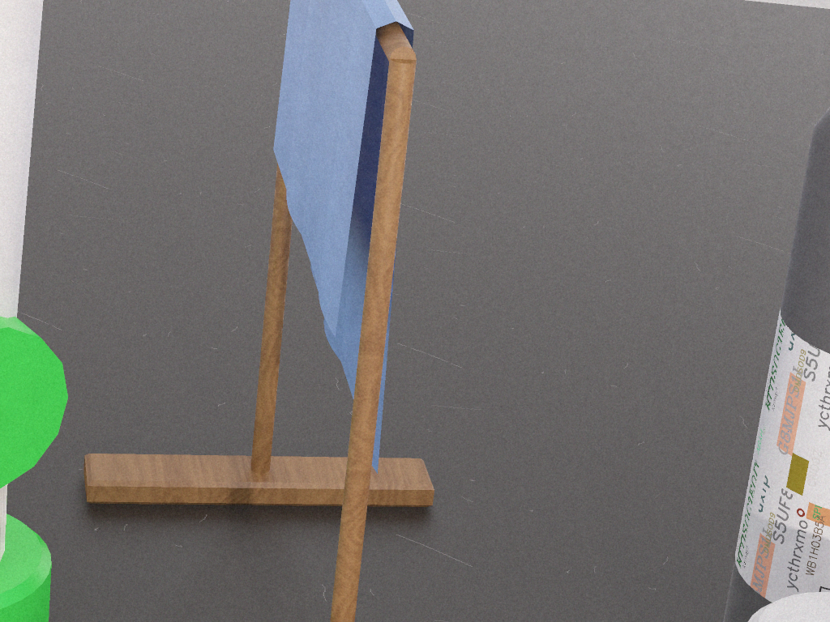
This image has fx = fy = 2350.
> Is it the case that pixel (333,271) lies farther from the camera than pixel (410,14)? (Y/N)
N
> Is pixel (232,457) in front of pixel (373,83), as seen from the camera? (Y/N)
N
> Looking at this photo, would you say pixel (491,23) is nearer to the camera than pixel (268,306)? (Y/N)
N
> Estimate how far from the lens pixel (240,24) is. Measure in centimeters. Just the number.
176.9
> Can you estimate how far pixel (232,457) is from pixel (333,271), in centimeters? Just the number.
27.7
